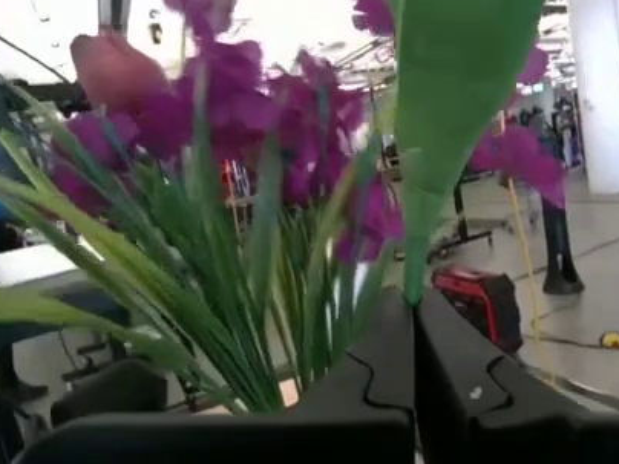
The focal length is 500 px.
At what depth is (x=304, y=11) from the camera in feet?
13.504

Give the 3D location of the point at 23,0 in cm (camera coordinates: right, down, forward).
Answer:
(-189.2, -154.2, 348.4)

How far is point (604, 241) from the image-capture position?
3471mm

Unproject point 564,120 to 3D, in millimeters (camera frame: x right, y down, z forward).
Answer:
(2168, -953, 4002)

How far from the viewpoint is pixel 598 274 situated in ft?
9.942

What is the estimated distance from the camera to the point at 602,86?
3763mm

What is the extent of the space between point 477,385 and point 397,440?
0.034 metres

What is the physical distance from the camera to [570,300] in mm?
2763

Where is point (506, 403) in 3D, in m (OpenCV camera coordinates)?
(0.024, 0.021, 0.058)

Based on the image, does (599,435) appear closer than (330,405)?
Yes

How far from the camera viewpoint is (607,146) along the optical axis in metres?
3.819

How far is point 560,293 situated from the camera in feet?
9.473

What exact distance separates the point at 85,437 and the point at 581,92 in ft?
15.043

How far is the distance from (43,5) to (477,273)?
3.311m

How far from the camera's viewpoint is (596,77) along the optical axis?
12.386 ft

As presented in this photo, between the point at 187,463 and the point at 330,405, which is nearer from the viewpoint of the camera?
the point at 187,463

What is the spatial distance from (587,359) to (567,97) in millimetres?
2637

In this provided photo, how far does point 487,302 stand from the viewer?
2254mm
